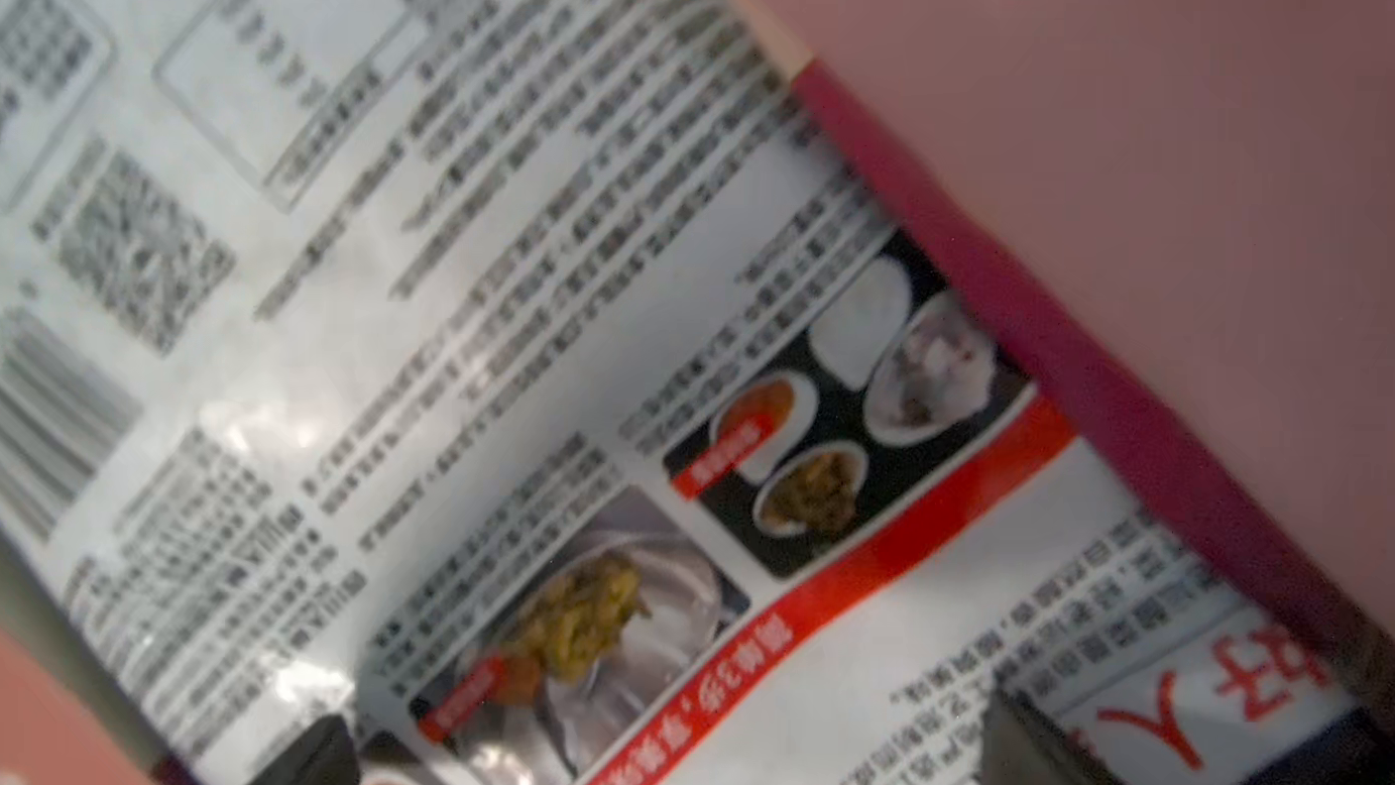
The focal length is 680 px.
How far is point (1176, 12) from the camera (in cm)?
7.9
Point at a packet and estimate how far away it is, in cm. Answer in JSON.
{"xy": [446, 373], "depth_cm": 8.3}
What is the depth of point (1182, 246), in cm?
8.2
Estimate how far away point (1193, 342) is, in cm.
8.3
